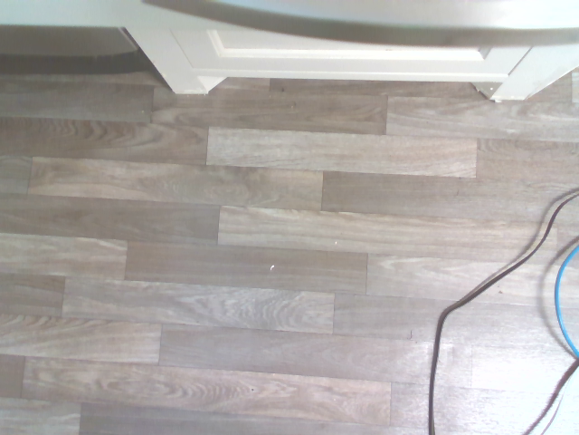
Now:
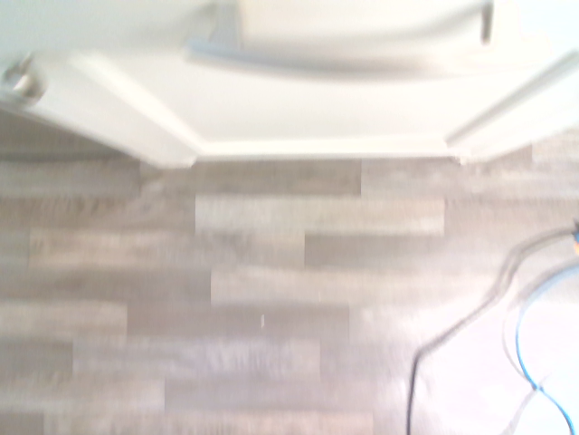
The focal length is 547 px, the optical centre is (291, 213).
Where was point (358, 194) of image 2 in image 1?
[383, 130]
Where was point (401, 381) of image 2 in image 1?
[423, 343]
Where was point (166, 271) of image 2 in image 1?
[171, 207]
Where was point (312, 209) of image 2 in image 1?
[332, 148]
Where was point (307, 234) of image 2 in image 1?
[325, 172]
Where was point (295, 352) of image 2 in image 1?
[306, 302]
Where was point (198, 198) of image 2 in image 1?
[212, 128]
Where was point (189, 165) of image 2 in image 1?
[205, 91]
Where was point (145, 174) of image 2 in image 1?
[158, 100]
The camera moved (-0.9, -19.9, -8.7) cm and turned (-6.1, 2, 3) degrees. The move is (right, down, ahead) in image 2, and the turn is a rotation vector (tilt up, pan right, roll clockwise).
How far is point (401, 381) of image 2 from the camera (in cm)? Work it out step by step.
In image 1: (423, 343)
Lens distortion: small
Corrected for the turn = (423, 343) rotated by (6.1, -2, -3) degrees = (406, 276)
Disparity in y = 276 - 381 = -105 px
Pixels from centre = 276 - 213 = 63 px
Depth = (focal length * move down - pixels from centre * move ahead) / disparity = (547 * (-19.9) - 63 * (-8.7)) / (-105) = (-10885.3 - (-548.1)) / (-105) = -10337.2 / (-105) = 98.4 cm
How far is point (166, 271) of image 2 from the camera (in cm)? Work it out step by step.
In image 1: (171, 207)
Lens distortion: small
Corrected for the turn = (171, 207) rotated by (6.1, -2, -3) degrees = (148, 155)
Disparity in y = 155 - 271 = -116 px
Pixels from centre = 155 - 213 = -58 px
Depth = (focal length * move down - pixels from centre * move ahead) / disparity = (547 * (-19.9) - (-58) * (-8.7)) / (-116) = (-10885.3 - 504.6) / (-116) = -11389.9 / (-116) = 98.2 cm
